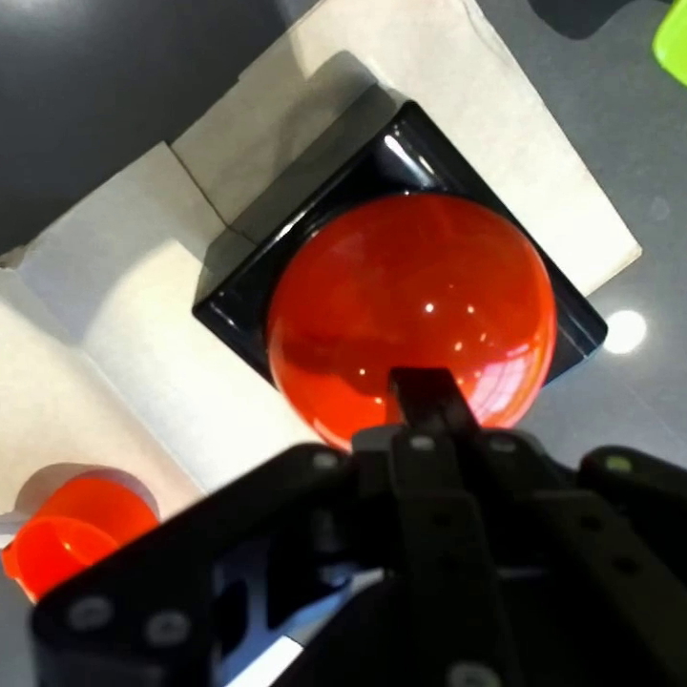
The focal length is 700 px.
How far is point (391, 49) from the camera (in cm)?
26.3
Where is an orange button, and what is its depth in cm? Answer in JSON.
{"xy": [415, 289], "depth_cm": 18.2}
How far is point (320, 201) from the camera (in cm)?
20.8
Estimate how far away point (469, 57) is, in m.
0.265
